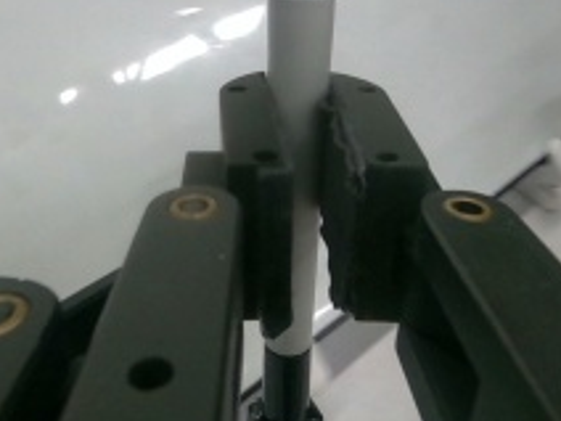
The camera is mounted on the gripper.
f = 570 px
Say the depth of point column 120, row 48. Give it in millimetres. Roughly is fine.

Point column 120, row 48 sits about 184 mm away.

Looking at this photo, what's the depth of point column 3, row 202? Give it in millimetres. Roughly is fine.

It's 164 mm away.

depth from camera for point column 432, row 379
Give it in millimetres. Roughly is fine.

Maybe 80 mm.

